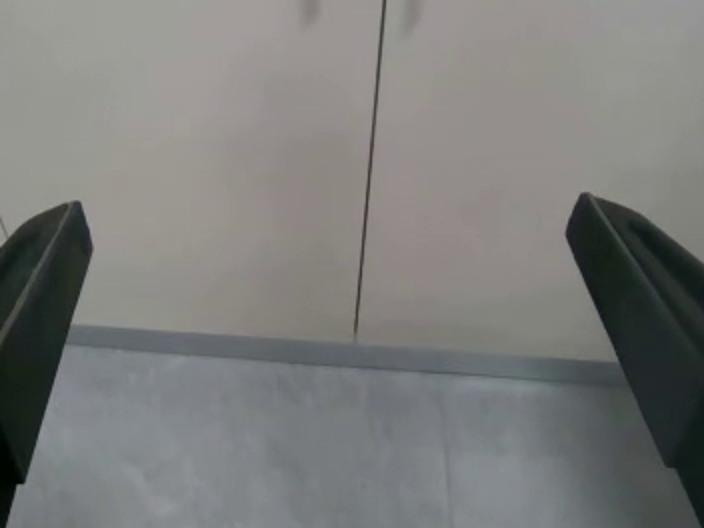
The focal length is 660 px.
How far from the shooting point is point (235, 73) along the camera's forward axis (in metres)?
0.57

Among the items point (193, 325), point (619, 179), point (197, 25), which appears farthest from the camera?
point (193, 325)

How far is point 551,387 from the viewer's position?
37.24 inches

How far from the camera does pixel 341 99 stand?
1.940 ft

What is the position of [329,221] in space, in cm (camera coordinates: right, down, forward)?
(-2.7, -4.5, 69.2)

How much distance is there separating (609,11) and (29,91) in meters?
0.50

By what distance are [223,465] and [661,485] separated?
21.47 inches

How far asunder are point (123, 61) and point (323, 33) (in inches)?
7.00

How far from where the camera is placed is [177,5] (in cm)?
52.6

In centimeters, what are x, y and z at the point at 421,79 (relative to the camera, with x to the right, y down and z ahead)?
(5.8, -16.0, 57.7)

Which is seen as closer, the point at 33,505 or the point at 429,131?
the point at 429,131

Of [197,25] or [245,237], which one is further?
[245,237]

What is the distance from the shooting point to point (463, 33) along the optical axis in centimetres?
54.8

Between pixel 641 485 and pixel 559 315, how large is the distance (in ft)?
0.84

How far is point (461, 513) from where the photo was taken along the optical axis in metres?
0.81

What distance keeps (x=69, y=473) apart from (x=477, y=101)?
25.55 inches

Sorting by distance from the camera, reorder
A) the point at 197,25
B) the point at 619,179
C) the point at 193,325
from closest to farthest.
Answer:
the point at 197,25, the point at 619,179, the point at 193,325

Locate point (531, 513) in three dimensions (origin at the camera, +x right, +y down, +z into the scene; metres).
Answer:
(0.211, 0.299, 0.822)

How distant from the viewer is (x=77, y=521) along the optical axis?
759 mm

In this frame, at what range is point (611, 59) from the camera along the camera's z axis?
564mm

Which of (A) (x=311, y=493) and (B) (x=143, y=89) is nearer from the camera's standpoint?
(B) (x=143, y=89)

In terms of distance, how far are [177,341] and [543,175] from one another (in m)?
0.54

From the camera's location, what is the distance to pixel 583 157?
2.074 ft
